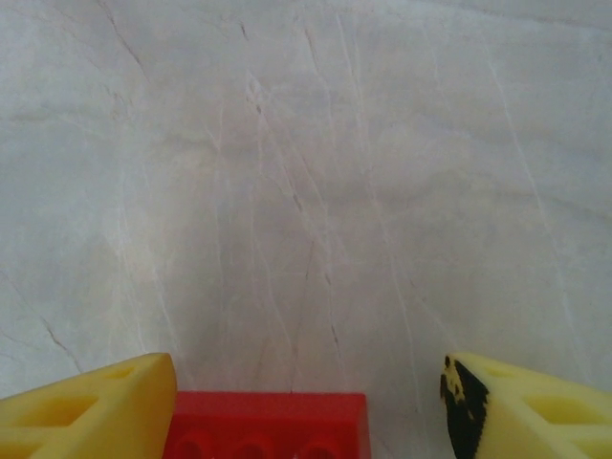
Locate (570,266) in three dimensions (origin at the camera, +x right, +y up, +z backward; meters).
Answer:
(0.065, -0.009, -0.089)

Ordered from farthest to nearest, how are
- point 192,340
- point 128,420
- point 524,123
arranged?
point 192,340, point 524,123, point 128,420

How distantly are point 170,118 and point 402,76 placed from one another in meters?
0.075

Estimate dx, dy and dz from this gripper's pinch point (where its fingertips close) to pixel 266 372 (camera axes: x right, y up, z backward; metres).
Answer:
(-0.012, -0.006, -0.016)

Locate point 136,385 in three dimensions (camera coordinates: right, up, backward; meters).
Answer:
(-0.033, -0.031, -0.074)

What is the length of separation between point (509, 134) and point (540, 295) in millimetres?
41

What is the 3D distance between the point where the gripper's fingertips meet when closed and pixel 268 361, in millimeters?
20

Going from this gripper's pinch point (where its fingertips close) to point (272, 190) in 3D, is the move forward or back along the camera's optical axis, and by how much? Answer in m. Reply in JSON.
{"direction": "forward", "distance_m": 0.020}

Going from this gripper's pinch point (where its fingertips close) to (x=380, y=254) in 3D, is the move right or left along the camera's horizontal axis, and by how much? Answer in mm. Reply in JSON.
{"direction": "right", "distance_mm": 20}

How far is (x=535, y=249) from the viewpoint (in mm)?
92

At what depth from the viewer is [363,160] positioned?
4.17 inches

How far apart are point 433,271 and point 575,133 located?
4.8 cm

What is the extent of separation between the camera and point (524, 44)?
0.096 metres

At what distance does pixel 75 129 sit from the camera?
137 mm

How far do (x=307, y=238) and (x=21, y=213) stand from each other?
11.3 centimetres

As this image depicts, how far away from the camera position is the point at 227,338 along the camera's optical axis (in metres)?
0.113

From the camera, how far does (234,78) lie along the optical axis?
120 mm

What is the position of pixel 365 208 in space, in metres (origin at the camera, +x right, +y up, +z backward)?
(0.018, 0.006, -0.105)

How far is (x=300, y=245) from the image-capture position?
109mm

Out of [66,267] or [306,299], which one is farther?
[66,267]

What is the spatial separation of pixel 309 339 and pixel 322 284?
0.63 inches

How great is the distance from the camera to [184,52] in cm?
12.6

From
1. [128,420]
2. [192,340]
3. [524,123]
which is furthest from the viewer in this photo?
[192,340]

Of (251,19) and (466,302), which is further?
(251,19)

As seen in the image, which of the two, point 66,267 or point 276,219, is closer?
point 276,219

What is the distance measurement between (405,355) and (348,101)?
0.237 feet

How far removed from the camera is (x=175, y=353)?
0.118m
